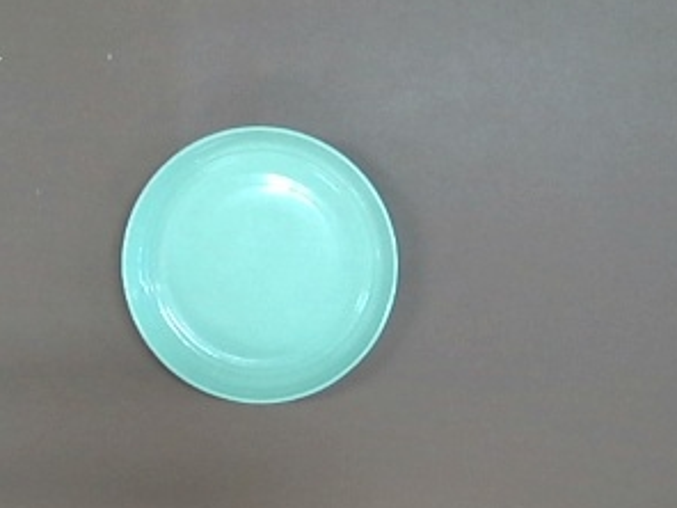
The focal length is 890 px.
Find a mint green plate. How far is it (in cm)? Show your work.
Location: (257, 239)
Opposite edges: (122, 265), (396, 265)
Size in the image = 396 - 122 = 274 px
Physical size ~ 19.8 cm
Depth = focal length * physical size / size in the image = 890 * 19.8 / 274 = 64.3 cm
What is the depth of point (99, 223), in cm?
65.9
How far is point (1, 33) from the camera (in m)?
0.634
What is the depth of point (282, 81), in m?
0.635
